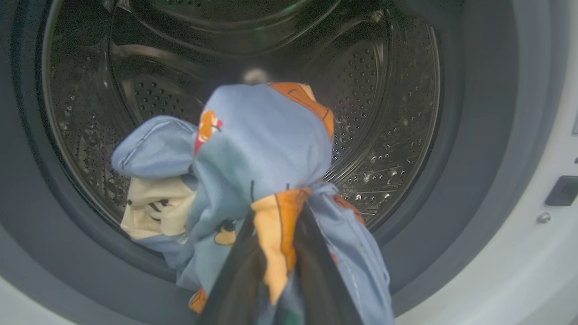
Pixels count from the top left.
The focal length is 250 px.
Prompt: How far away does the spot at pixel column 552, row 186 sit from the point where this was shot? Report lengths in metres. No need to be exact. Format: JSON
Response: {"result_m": 0.15}

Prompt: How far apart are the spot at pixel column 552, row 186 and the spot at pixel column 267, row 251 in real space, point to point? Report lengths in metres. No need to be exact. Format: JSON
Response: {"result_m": 0.20}

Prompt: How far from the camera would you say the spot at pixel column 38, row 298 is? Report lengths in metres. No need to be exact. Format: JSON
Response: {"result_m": 0.14}

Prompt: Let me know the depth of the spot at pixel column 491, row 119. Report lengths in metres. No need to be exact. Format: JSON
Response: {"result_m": 0.14}

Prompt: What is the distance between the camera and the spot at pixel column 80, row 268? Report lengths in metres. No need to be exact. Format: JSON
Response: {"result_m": 0.16}

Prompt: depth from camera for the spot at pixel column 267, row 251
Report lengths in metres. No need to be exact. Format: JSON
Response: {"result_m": 0.08}

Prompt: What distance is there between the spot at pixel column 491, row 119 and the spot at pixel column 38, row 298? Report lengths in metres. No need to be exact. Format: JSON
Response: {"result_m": 0.29}

